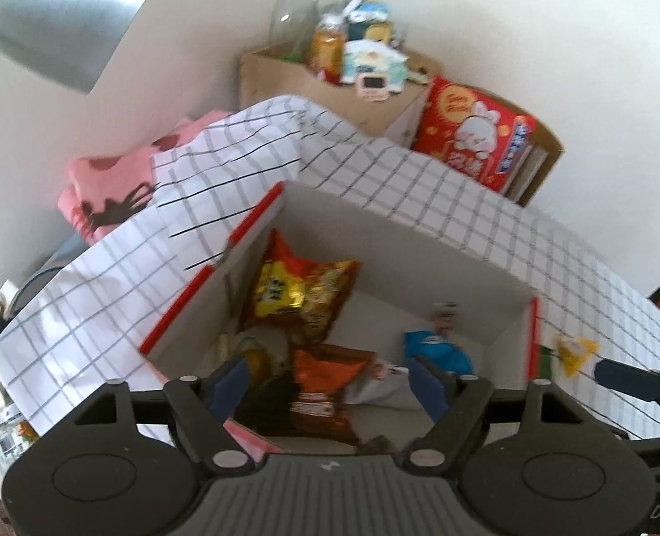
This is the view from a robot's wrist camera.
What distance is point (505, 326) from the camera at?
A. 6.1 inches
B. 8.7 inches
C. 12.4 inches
C

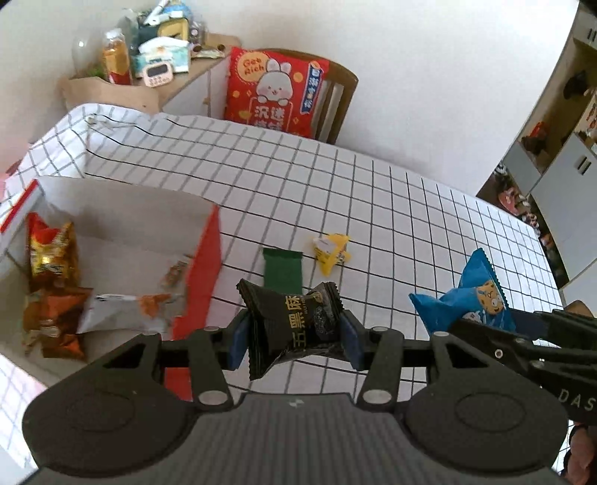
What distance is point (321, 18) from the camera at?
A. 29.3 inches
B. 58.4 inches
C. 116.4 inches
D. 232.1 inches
A

